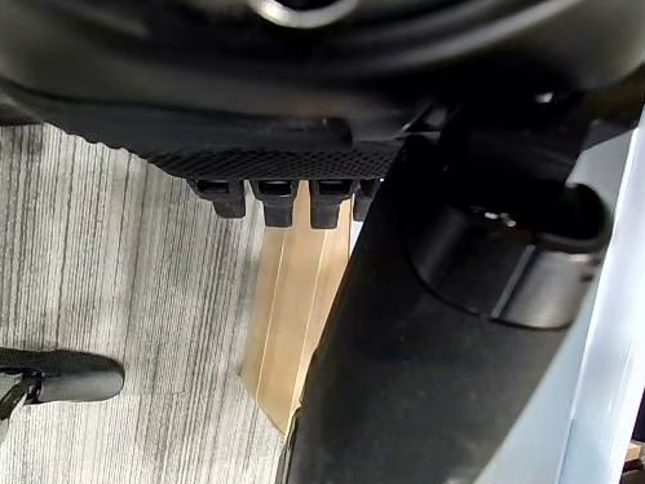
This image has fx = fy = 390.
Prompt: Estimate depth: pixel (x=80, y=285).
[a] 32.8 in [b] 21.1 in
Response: b

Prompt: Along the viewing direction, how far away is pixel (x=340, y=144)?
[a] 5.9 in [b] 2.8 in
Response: b

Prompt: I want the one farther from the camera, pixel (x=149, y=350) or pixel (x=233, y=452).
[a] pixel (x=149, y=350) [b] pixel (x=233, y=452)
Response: b

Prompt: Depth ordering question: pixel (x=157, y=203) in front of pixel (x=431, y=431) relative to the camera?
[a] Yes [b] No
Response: b

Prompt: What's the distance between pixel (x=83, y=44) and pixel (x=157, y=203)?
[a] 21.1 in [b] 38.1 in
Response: a

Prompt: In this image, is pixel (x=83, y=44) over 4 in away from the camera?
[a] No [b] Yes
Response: a

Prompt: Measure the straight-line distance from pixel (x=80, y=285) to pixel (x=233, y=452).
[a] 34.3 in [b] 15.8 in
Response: b

